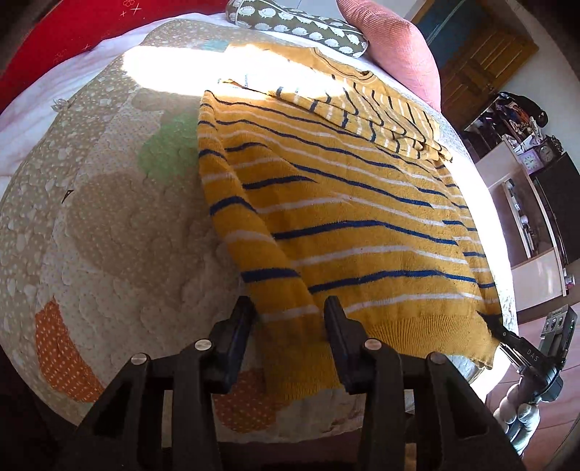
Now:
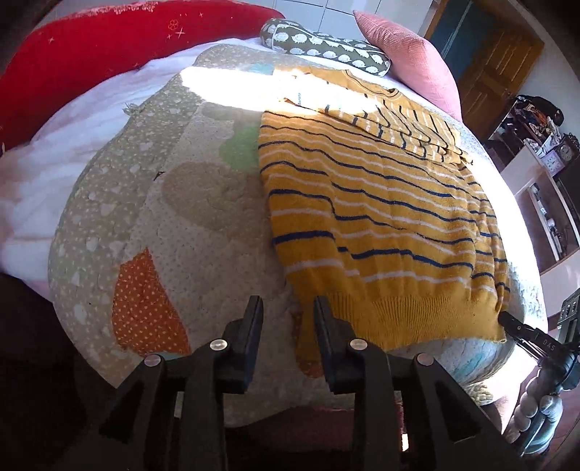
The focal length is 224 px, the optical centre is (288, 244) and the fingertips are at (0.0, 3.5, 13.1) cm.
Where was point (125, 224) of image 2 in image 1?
[35, 263]
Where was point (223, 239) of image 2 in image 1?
[125, 286]
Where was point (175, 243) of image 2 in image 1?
[77, 291]
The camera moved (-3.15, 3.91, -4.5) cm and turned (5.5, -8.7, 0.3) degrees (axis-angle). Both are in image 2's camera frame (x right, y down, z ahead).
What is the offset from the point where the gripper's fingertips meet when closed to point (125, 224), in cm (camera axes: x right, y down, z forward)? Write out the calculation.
Same point in image 1: (35, 263)
Lens distortion: too large to triangulate
Depth by eye ≈ 14.6 cm
Right of the camera ≈ -13.3 cm
Down from the camera ≈ -1.6 cm
Offset = (right, down, depth) - fingertips = (-13.3, -1.6, 14.6) - (0.0, 3.5, 13.1) = (-13.3, -5.1, 1.5) cm
Between the fingers? no
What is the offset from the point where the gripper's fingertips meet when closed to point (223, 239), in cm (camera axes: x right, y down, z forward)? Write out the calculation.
Same point in image 1: (125, 286)
Lens distortion: too large to triangulate
Depth by eye ≈ 15.9 cm
Right of the camera = (x - centre x) * depth / focal length = (223 - 288) * 15.9 / 224 = -4.6 cm
Down from the camera = (y - centre y) * depth / focal length = (239 - 244) * 15.9 / 224 = -0.4 cm
Offset = (right, down, depth) - fingertips = (-4.6, -0.4, 15.9) - (0.0, 3.5, 13.1) = (-4.6, -3.9, 2.8) cm
Between the fingers? no
